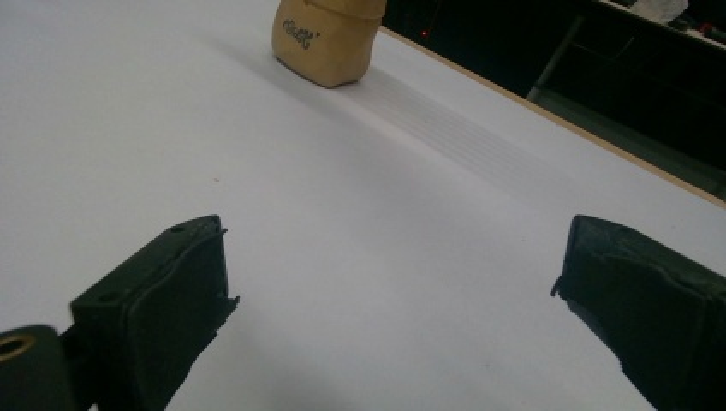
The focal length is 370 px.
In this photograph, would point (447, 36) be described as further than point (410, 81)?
Yes

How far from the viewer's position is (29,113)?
0.187 metres

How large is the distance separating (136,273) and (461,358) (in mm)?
127

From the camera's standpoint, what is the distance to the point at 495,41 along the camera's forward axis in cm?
155.2

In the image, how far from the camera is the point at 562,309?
0.186 m

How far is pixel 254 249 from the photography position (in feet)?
0.531

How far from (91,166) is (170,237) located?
0.131 m

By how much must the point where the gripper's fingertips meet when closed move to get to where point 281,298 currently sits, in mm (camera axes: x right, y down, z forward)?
(-41, 30, 35)

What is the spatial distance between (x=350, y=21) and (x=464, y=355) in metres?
0.236

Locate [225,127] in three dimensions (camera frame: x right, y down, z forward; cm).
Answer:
(-8.2, -4.7, 22.3)

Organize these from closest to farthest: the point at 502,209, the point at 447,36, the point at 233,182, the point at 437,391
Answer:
the point at 437,391, the point at 233,182, the point at 502,209, the point at 447,36

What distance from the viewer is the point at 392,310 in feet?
0.517

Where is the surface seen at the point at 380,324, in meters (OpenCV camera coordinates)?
(0.008, 0.048, 0.151)

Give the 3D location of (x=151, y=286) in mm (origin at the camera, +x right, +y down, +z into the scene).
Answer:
(-35, 13, 61)

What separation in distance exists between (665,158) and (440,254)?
1626mm

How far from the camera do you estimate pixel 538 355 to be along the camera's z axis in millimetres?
161

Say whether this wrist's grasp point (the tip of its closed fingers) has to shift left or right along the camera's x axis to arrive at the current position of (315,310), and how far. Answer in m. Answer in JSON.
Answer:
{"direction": "left", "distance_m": 0.027}

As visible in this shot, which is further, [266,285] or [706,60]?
[706,60]

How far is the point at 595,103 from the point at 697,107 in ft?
1.023

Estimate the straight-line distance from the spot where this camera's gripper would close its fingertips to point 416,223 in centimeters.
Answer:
9.5

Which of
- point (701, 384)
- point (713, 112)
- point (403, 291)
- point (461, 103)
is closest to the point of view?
point (701, 384)

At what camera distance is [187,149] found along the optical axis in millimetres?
199

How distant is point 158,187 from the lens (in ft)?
0.567

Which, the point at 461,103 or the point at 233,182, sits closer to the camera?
the point at 233,182

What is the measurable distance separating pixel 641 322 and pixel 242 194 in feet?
0.536

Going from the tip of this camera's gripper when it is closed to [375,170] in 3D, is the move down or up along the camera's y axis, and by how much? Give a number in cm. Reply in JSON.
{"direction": "up", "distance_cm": 2.8}

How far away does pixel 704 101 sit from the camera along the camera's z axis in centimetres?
129.4
